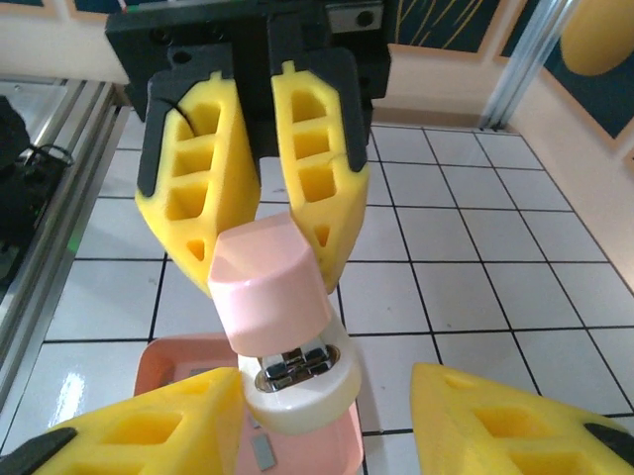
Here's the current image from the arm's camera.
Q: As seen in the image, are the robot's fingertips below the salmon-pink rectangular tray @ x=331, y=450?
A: No.
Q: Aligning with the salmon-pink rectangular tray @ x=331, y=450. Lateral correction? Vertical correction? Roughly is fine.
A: Roughly 1 centimetre to the right and 25 centimetres down.
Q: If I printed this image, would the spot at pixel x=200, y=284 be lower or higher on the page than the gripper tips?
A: In the image, the spot at pixel x=200, y=284 appears higher than the gripper tips.
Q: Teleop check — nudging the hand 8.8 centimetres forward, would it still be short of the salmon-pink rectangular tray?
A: Yes.
